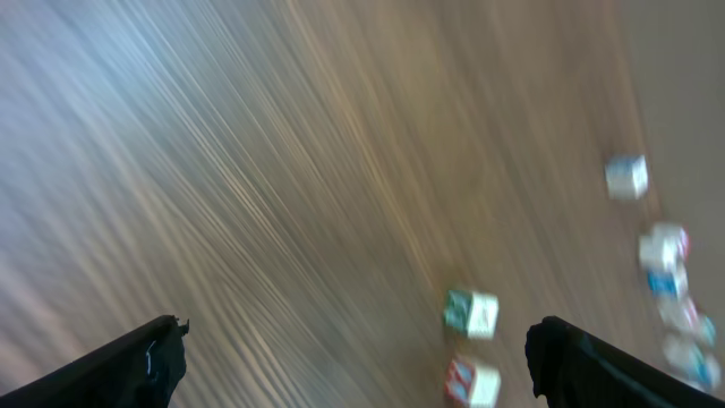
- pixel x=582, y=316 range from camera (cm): 42
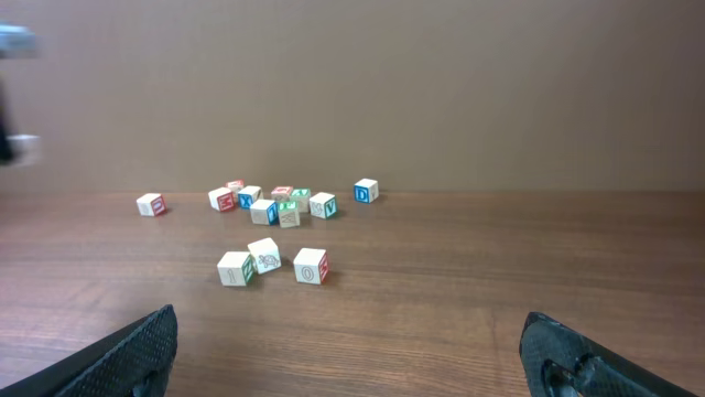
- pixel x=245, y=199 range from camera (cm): 61
